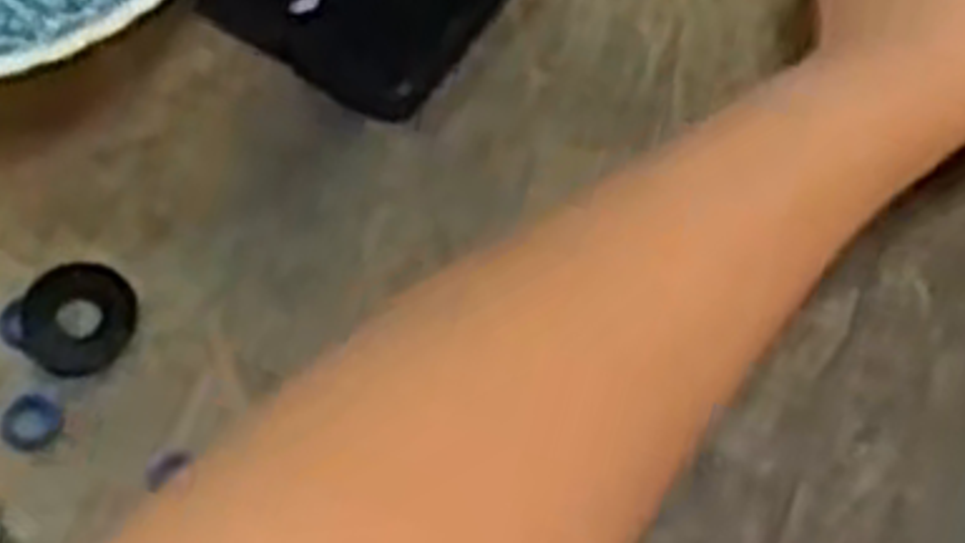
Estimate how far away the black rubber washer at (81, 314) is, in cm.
47.9
